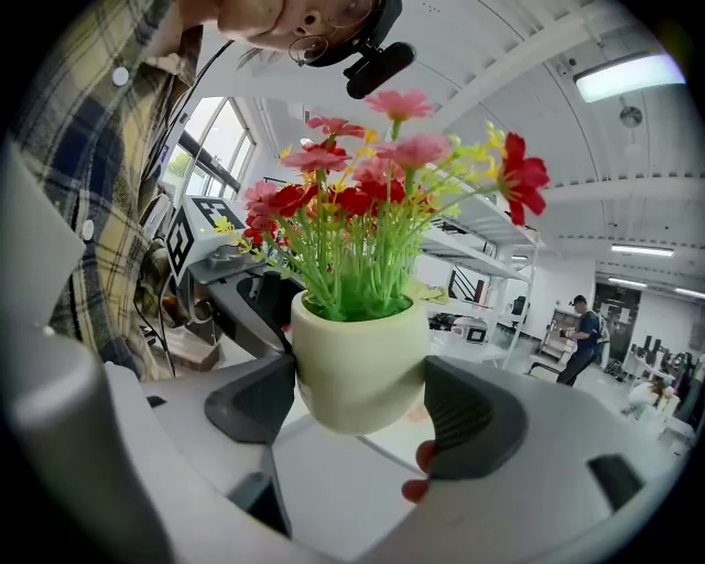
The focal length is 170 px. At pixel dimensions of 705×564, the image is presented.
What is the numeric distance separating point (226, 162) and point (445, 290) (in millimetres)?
7081

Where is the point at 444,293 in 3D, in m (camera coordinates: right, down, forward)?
(0.599, 0.103, 1.034)

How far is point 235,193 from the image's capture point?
537.1 cm

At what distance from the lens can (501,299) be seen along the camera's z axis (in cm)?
176.1

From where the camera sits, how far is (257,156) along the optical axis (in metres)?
5.426

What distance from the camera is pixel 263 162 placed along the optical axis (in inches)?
226.32

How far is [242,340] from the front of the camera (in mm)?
116

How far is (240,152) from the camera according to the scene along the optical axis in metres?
4.732

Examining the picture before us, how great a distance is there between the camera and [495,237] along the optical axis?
5.435 feet

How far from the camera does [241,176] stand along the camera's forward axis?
5.319 meters

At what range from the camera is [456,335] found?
1.679 metres

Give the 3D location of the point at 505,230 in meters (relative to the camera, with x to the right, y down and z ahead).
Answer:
(1.570, -0.496, 1.359)

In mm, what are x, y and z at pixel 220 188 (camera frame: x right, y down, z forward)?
(-4652, -3104, 4457)

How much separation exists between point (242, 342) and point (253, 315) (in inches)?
0.96

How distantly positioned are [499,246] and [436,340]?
5.267 feet
